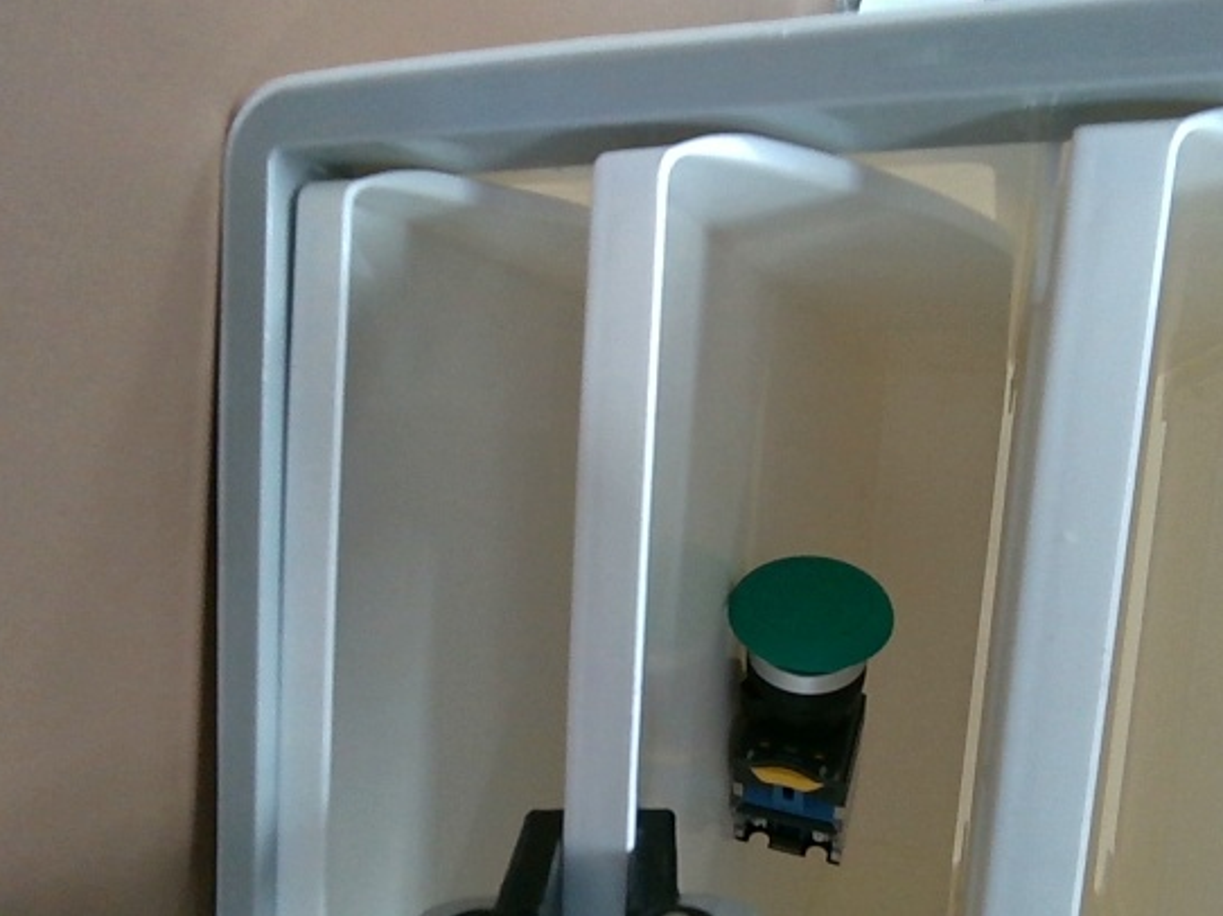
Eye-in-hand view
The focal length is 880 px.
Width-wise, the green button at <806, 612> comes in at 3.8 centimetres.
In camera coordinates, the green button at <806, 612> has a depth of 20.5 centimetres.
